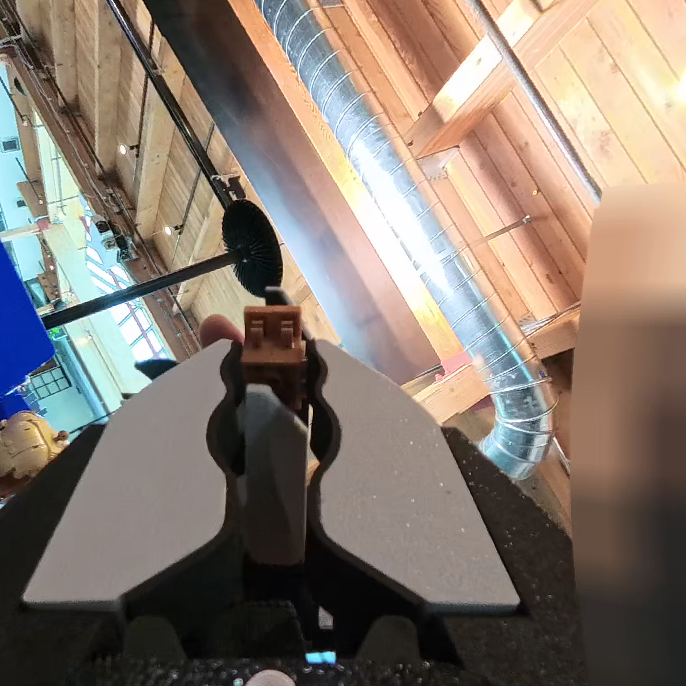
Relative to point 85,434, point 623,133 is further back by 222.5 centimetres.
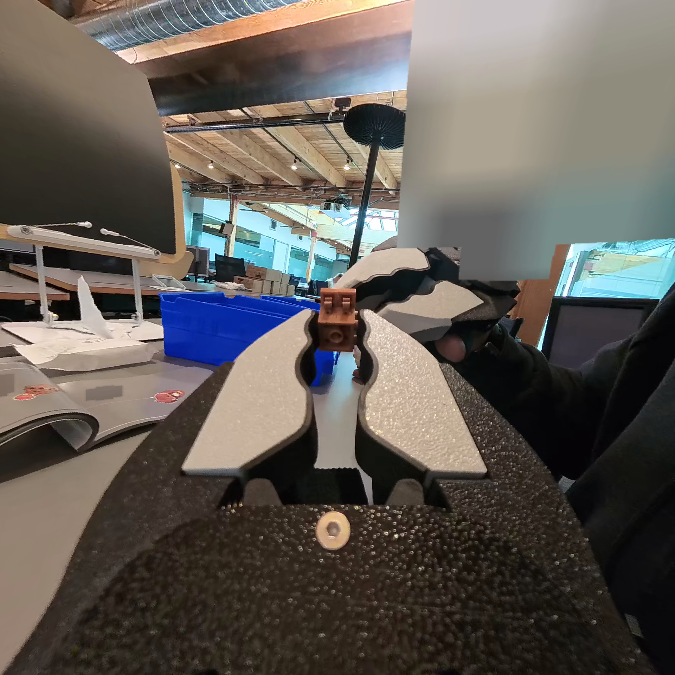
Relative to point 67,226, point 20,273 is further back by 115.2 centimetres.
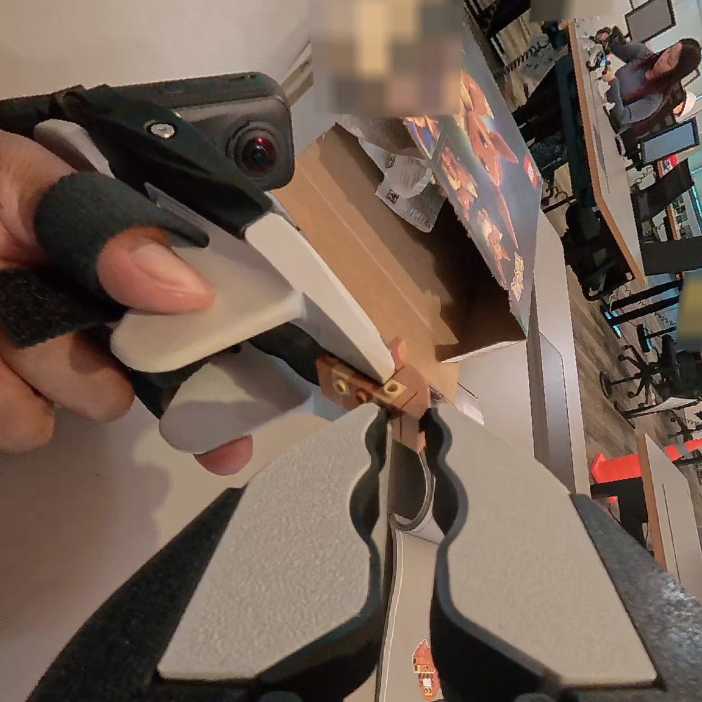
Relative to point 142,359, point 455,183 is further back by 27.5 centimetres.
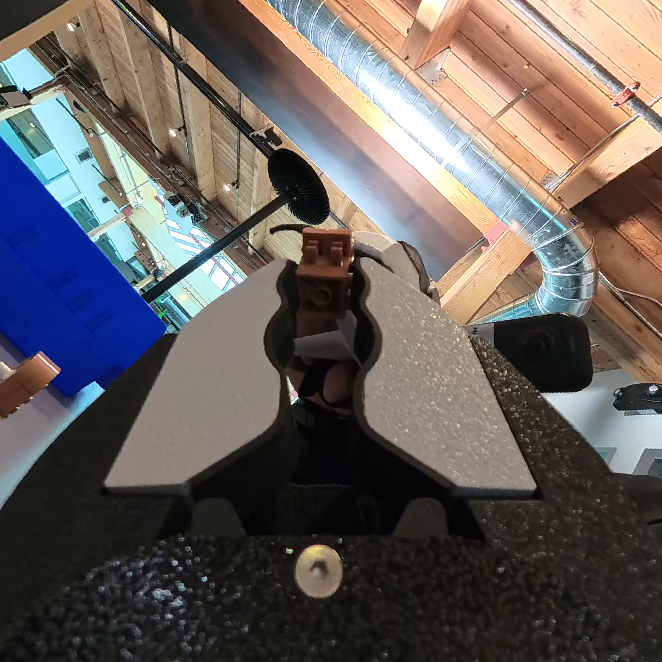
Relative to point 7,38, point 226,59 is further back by 206.5 centimetres.
